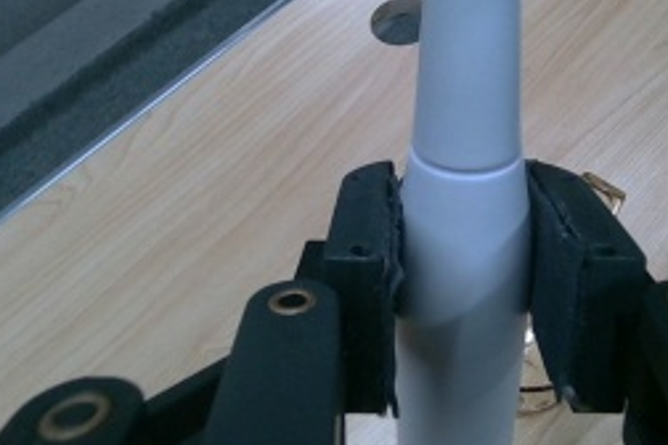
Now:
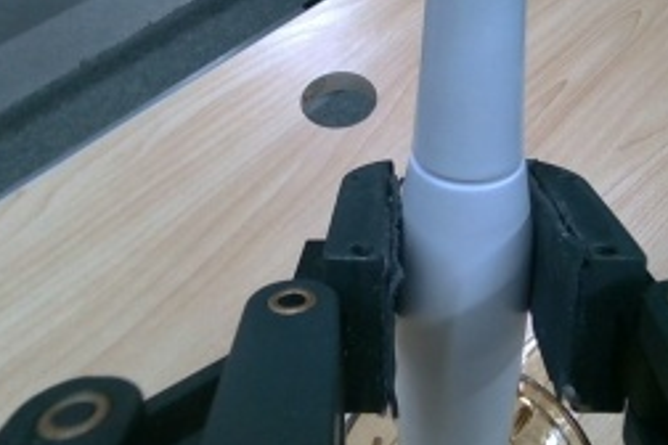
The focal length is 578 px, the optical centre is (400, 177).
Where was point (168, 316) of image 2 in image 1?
[278, 202]
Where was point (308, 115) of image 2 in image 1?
[378, 35]
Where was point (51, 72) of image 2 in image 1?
[127, 25]
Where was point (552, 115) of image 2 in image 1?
[594, 22]
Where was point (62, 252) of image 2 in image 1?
[189, 158]
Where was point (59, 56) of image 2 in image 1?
[132, 10]
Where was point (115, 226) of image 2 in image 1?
[227, 136]
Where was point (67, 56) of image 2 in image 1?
[139, 9]
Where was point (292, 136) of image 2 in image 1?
[365, 55]
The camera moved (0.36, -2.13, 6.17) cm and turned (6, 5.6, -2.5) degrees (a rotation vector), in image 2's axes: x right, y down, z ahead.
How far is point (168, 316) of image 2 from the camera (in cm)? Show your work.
Same point in image 1: (278, 202)
Lens distortion: small
Corrected for the turn = (278, 202) rotated by (-6, -5.6, 2.5) degrees = (214, 258)
Disparity in y = 258 - 316 = -58 px
Pixels from centre = 258 - 177 = 81 px
Depth = (focal length · move down - pixels from centre · move ahead) / disparity = (578 · (-2.13) - 81 · 6.17) / (-58) = (-1231.14 - 499.77) / (-58) = -1730.91 / (-58) = 29.8 cm
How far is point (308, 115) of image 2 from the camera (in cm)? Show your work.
Same point in image 1: (378, 35)
Lens distortion: small
Corrected for the turn = (378, 35) rotated by (-6, -5.6, 2.5) degrees = (327, 95)
Disparity in y = 95 - 115 = -20 px
Pixels from centre = 95 - 177 = -82 px
Depth = (focal length · move down - pixels from centre · move ahead) / disparity = (578 · (-2.13) - (-82) · 6.17) / (-20) = (-1231.14 - (-505.94)) / (-20) = -725.2 / (-20) = 36.3 cm
